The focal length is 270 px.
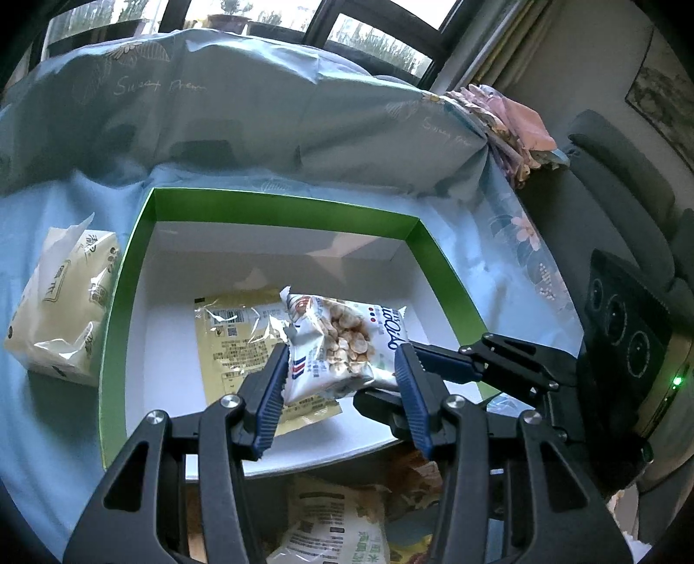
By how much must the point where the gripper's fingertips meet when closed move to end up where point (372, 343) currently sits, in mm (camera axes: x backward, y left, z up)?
(1, -12, 5)

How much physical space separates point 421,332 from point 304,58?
1.531 ft

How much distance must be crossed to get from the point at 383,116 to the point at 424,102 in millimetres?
115

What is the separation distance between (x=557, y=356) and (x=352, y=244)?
22.1cm

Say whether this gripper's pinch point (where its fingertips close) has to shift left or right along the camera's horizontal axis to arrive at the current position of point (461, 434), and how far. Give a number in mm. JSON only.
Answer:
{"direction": "right", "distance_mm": 32}

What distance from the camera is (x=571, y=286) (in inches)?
22.88

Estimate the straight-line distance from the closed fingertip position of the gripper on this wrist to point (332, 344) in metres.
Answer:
0.014

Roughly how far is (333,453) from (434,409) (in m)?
0.125

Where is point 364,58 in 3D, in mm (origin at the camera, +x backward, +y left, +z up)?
(-892, -73, 1034)

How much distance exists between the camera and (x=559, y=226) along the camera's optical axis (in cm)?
62.2

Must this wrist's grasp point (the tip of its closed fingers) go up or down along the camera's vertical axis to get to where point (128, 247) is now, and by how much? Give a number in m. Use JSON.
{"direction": "up", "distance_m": 0.057}

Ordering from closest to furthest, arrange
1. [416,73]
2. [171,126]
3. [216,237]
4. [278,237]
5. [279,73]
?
[216,237], [278,237], [171,126], [279,73], [416,73]

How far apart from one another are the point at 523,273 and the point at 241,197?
60.2cm

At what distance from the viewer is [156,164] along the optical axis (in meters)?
0.263

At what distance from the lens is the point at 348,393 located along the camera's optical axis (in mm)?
117

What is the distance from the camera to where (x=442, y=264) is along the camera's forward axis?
0.249 m

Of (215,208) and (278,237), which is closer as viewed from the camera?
(215,208)

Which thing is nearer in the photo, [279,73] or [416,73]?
[279,73]

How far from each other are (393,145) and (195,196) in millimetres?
399

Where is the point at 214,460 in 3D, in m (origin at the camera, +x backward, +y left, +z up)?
(-0.049, 0.033, -0.044)

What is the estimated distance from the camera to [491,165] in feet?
1.912

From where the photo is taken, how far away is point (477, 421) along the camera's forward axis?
65 millimetres

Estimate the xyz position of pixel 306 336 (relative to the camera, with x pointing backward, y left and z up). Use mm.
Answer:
(-119, 19, -24)

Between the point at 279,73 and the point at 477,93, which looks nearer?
the point at 279,73

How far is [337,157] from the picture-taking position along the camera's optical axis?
40.9 cm

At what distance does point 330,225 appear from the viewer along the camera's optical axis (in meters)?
0.252

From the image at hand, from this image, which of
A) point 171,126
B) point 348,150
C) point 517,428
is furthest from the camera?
point 348,150
